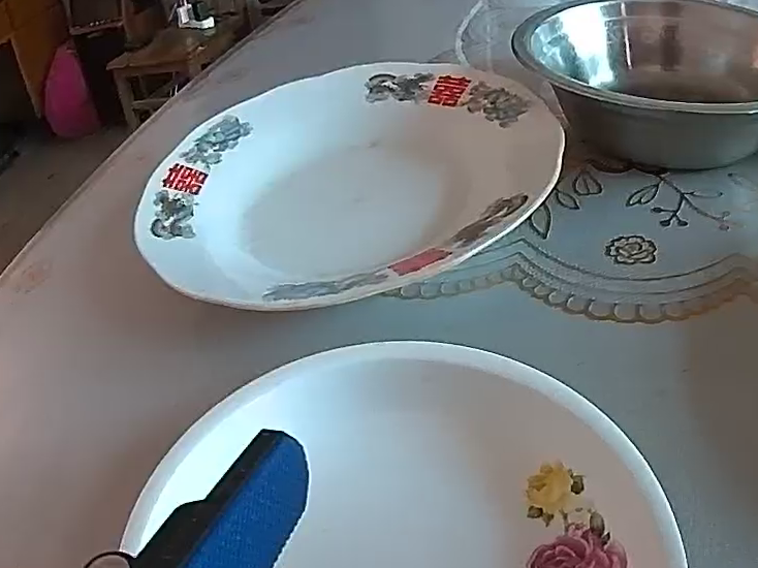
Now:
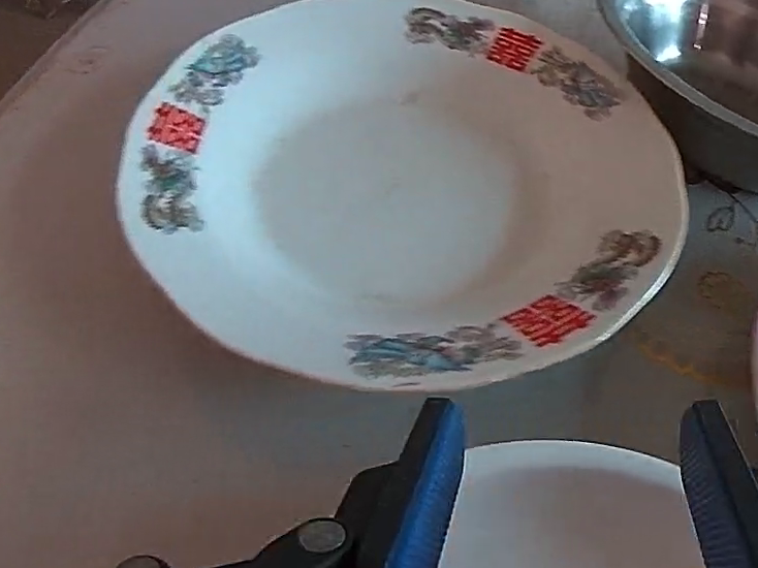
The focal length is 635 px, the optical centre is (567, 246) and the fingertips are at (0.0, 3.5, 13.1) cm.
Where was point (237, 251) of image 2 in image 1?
[218, 251]
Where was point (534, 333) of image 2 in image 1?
[404, 270]
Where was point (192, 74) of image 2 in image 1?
[199, 145]
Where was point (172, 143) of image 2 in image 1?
[180, 188]
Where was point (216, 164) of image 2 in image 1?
[213, 201]
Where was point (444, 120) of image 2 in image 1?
[398, 154]
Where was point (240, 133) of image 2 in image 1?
[236, 181]
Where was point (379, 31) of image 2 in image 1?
[347, 97]
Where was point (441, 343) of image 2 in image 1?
[334, 283]
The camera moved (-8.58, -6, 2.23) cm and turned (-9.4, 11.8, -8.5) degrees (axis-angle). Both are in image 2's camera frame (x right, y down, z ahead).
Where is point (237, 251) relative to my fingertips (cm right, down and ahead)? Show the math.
In image 1: (218, 251)
Lens distortion: too large to triangulate
Depth ≈ 17.7 cm
Right of the camera ≈ -10.2 cm
Down from the camera ≈ 0.1 cm
From the fingertips = (right, down, depth) - fingertips = (-10.2, 0.1, 17.7) - (0.0, 3.5, 13.1) = (-10.2, -3.4, 4.6) cm
Between the fingers? no
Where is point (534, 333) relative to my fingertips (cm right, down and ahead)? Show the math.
In image 1: (404, 270)
Lens distortion: small
Corrected for the turn = (404, 270) rotated by (9.4, -11.8, 8.5) degrees = (258, 126)
Parallax in x = 258 - 534 = -276 px
Pixels from centre = 258 - 567 = -309 px
Depth = (focal length · move right - pixels from centre · move ahead) / parallax = (635 · (-8.58) - (-309) · 2.23) / (-276) = (-5448.3 - (-689.07)) / (-276) = -4759.23 / (-276) = 17.2 cm
Right of the camera = (x - centre x) · depth / focal length = (534 - 567) · 17.2 / 635 = -0.9 cm
Down from the camera = (y - centre y) · depth / focal length = (333 - 246) · 17.2 / 635 = 2.4 cm
From the fingertips = (right, down, depth) - fingertips = (-0.9, 2.4, 17.2) - (0.0, 3.5, 13.1) = (-0.9, -1.1, 4.1) cm
Between the fingers? no
